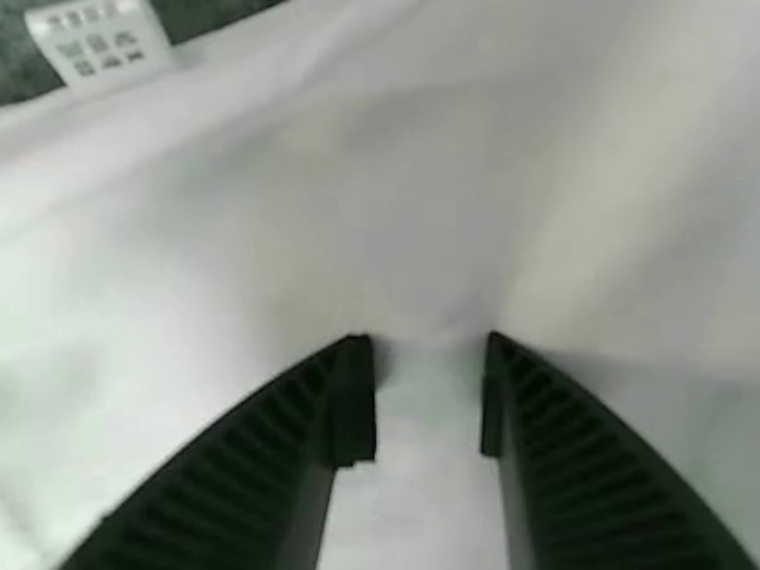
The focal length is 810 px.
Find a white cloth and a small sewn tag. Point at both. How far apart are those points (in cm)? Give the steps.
White cloth: pixel (665, 127), depth ~ 14.2 cm
Small sewn tag: pixel (102, 38), depth ~ 13.3 cm
Gap in the image plane ~ 9.5 cm
Depth gap = 14.2 - 13.3 = 0.9 cm
Total distance = sqrt(gap in the image plane**2 + depth gap**2) = sqrt(9.5**2 + 0.9**2) = 9.5 cm
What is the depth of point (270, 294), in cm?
14.5
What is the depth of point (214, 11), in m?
0.143
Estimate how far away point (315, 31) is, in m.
0.134
